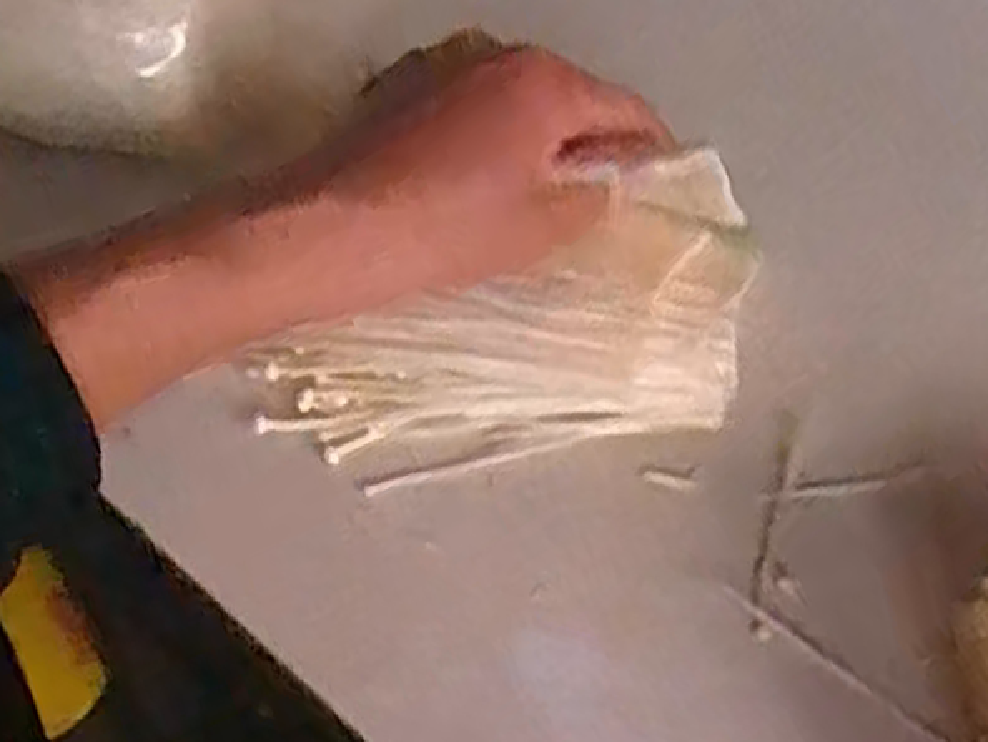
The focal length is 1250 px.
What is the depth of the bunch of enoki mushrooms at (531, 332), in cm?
38.8
